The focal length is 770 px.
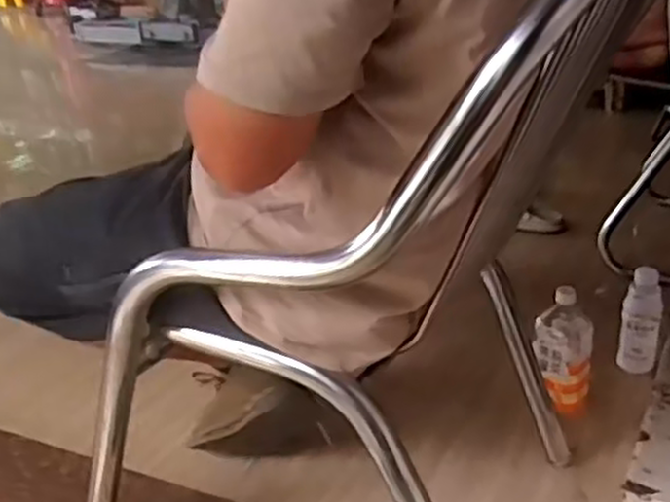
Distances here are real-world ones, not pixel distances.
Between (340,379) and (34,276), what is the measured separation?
1.169ft

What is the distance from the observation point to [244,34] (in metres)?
0.587

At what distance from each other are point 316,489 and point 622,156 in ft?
5.681

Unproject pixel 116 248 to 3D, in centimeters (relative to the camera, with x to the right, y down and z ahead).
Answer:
(-22.7, 0.0, 83.4)

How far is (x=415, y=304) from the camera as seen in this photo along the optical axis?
2.463 ft

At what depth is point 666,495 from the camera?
37.12 inches

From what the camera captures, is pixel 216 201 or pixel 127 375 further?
pixel 127 375

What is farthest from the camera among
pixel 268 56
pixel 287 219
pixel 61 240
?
pixel 61 240

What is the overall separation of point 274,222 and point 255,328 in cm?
12.0

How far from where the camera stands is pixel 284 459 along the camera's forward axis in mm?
1294

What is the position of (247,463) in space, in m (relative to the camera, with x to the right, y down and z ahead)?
(-0.144, 0.354, 1.269)

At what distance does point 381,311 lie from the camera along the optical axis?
75.9 centimetres

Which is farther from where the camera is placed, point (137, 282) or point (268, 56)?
point (137, 282)

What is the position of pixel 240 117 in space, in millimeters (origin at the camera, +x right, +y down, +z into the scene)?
(-74, -104, 631)

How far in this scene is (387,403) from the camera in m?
1.274

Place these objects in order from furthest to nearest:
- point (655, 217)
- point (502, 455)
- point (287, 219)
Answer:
point (655, 217), point (502, 455), point (287, 219)

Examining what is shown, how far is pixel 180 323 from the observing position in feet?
2.849

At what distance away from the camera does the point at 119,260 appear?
835 millimetres

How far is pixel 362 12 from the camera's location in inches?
22.18

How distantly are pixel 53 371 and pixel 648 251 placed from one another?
57.08 inches

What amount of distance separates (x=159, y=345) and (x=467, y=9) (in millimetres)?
543

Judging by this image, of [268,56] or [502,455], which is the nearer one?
[268,56]

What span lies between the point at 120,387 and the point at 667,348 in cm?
82.7
